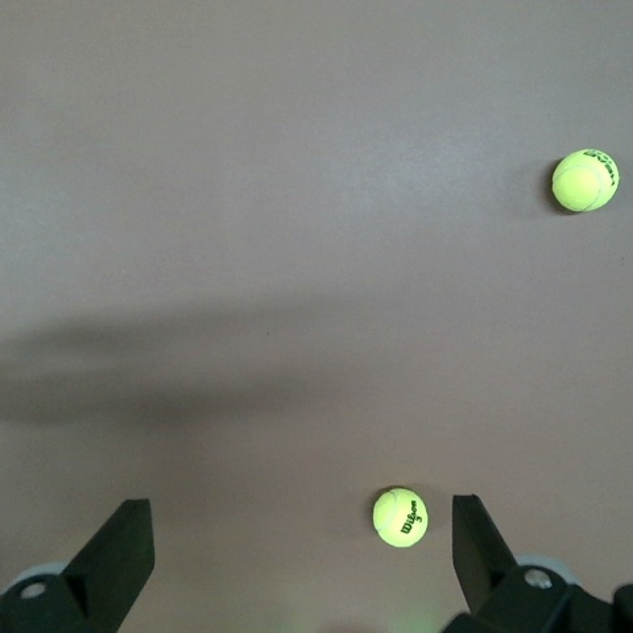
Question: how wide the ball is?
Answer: 6.8 centimeters.

